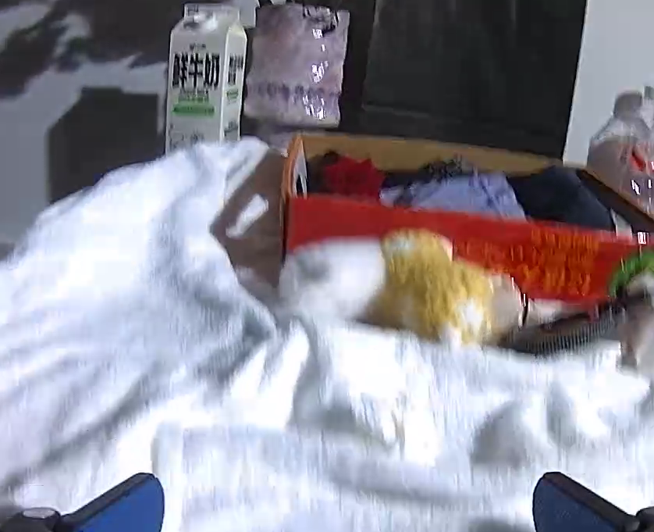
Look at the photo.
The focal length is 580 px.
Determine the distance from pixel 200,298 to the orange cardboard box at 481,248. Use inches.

About 7.6 inches

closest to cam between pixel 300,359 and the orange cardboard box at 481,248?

Pixel 300,359

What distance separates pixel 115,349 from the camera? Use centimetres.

About 30.8 centimetres

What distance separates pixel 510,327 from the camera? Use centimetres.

About 37.6 centimetres

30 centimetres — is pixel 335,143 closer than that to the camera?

No

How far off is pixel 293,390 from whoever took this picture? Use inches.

About 10.8 inches

